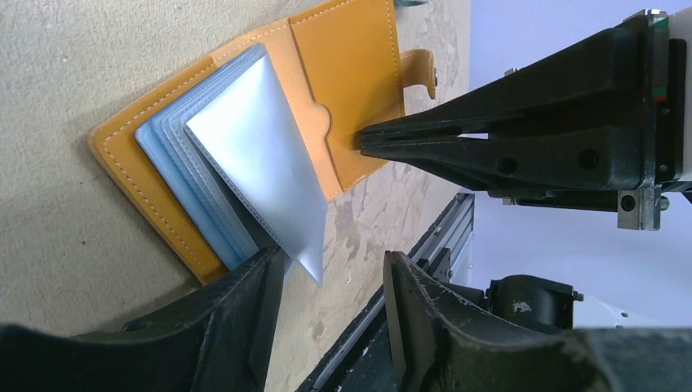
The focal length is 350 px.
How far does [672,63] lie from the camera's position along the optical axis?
0.399 feet

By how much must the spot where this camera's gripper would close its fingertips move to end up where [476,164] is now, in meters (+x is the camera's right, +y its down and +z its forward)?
(0.065, -0.040, 0.014)

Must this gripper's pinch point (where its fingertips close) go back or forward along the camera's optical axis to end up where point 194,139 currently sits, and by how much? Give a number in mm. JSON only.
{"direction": "back", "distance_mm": 31}

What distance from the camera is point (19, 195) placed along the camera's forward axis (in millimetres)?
91

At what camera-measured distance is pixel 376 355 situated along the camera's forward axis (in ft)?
1.029

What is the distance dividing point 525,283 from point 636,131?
28.1cm

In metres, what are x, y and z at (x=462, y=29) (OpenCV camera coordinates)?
(0.158, -0.236, 0.493)

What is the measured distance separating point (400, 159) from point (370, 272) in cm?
13.2

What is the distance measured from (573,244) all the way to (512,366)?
0.659 m

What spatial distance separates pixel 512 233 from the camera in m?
0.642

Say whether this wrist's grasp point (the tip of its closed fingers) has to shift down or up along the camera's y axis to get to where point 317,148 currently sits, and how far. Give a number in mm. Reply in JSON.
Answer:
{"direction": "up", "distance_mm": 51}

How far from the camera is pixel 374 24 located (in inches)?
7.13

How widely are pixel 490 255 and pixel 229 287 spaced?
658 mm

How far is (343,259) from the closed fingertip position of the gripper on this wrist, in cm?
10.5

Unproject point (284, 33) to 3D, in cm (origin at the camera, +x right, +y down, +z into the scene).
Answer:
(-2.9, -7.2, 15.5)

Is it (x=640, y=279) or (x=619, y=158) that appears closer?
(x=619, y=158)

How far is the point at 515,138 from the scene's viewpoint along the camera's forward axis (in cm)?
15.0

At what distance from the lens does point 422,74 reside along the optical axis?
0.708 ft

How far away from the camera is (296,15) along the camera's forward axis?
159mm

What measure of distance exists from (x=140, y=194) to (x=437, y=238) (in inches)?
16.26

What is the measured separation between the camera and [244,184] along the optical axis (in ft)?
0.445

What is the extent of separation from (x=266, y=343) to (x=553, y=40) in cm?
58.9

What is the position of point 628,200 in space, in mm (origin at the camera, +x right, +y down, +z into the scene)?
(107, 1, 134)

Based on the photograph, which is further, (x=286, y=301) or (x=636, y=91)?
(x=286, y=301)

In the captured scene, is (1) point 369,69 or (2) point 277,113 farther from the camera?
(1) point 369,69

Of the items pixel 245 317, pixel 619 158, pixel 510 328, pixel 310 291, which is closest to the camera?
pixel 510 328

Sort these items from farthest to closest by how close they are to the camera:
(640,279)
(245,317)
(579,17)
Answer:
1. (640,279)
2. (579,17)
3. (245,317)
